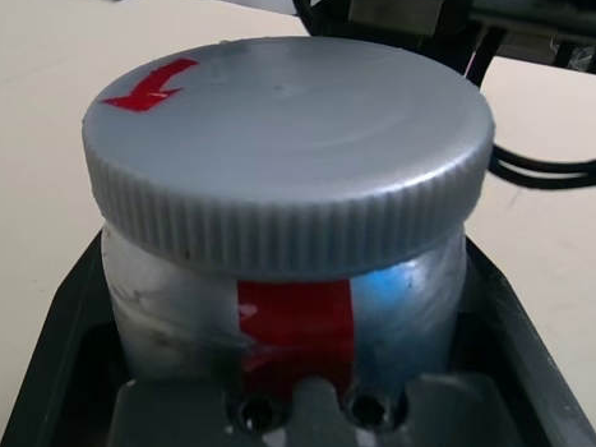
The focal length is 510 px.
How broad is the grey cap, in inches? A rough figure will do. 2 in
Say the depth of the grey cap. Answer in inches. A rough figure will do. 3 in
